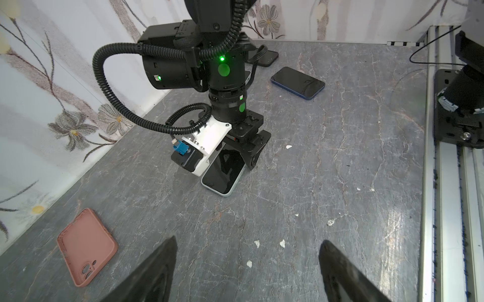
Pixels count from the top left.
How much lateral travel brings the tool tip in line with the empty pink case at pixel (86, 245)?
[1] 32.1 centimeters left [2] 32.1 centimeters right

[1]

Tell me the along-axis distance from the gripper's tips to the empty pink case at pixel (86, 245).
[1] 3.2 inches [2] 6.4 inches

[2]

